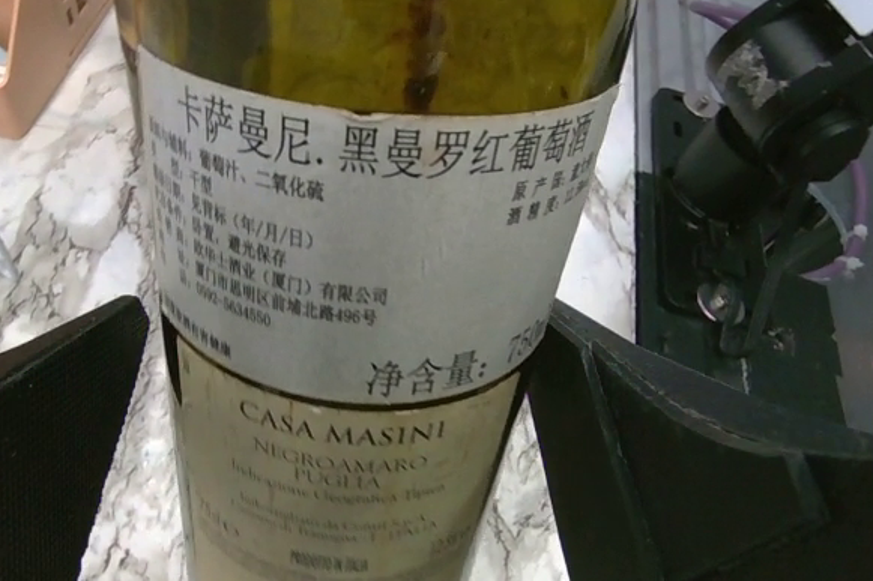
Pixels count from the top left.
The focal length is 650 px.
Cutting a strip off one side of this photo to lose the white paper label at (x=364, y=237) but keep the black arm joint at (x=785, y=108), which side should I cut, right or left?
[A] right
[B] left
B
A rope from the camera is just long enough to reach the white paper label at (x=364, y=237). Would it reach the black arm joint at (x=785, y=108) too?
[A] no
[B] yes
A
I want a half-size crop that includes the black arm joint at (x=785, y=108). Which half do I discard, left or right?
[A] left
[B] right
A
